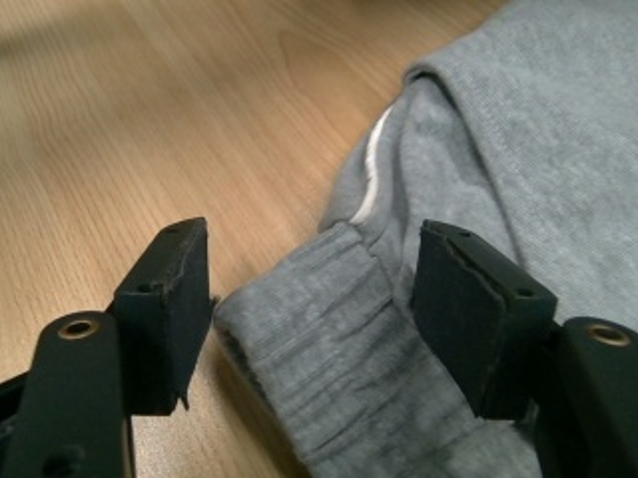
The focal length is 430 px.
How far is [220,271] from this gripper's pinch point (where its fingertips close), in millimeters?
28

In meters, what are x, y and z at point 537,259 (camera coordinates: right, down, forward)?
(0.060, 0.006, 0.125)

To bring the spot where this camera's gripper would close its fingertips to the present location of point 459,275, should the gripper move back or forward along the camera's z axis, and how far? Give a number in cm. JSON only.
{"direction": "back", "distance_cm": 3.1}

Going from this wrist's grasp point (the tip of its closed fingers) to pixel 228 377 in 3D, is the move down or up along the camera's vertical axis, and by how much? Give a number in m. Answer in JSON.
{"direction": "down", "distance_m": 0.029}

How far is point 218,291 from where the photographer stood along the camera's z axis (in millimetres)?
120

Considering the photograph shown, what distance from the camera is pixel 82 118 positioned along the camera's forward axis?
150mm

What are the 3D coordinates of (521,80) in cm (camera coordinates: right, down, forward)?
(6.5, -5.2, 14.7)

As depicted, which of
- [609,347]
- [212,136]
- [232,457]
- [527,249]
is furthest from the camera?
[212,136]

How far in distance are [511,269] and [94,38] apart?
0.181 metres

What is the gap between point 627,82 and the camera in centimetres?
16.1

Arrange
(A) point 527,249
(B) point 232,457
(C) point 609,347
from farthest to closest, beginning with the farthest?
(A) point 527,249, (B) point 232,457, (C) point 609,347

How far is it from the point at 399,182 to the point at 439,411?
0.063 metres

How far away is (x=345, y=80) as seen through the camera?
0.536ft

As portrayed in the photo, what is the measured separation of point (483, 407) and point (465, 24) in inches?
6.34

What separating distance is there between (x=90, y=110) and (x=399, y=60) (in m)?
0.118

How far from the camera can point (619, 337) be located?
0.226 ft

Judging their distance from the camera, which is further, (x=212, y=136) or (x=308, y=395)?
(x=212, y=136)

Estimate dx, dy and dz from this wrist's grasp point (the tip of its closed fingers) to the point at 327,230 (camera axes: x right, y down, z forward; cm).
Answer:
(0.5, -0.9, 1.0)

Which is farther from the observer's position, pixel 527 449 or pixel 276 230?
pixel 276 230

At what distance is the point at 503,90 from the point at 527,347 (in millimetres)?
99

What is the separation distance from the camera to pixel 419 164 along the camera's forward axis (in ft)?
0.433

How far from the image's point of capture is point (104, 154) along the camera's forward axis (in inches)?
5.59

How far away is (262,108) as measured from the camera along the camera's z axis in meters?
0.155

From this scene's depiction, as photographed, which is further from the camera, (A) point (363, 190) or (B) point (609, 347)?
(A) point (363, 190)

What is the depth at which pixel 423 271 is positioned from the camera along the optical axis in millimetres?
93

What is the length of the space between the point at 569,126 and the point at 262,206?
0.100 metres

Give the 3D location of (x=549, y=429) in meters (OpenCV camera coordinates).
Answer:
(0.034, 0.028, 0.068)
